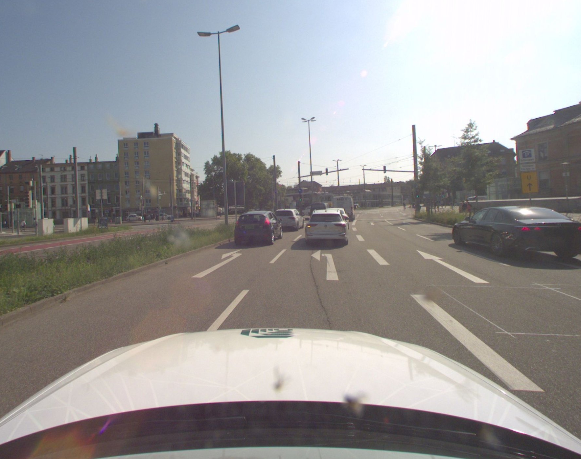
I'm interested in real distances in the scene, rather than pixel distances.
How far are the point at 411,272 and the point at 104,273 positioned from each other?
6.85 meters

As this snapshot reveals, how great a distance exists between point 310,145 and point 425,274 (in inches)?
1642

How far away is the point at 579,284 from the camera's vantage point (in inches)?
259

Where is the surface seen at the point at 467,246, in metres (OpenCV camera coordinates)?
(6.47, 0.58, 12.53)

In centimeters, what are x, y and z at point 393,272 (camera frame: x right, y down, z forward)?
(233, 96, 766)

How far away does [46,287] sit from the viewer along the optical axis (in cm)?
511

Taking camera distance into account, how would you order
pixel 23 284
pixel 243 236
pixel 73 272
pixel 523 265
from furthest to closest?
pixel 243 236 → pixel 523 265 → pixel 73 272 → pixel 23 284

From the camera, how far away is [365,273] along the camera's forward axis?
7.53m

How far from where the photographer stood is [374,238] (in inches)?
617

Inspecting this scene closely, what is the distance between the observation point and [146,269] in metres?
7.97

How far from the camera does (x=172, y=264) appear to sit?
877 centimetres

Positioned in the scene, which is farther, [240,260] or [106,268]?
[240,260]

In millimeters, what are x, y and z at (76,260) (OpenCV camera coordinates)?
(-4852, 697, 6841)

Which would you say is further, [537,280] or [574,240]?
[574,240]

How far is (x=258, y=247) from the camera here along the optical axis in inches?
503

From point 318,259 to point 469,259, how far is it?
423 cm

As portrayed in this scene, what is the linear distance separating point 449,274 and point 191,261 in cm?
673

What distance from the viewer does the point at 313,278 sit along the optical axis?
7.02 metres

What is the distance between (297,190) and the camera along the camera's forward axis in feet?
131

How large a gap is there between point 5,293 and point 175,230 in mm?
7835

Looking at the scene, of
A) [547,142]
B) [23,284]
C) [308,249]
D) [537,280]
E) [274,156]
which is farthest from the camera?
[547,142]

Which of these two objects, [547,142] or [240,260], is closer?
[240,260]

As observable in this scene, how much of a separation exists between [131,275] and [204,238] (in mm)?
5870
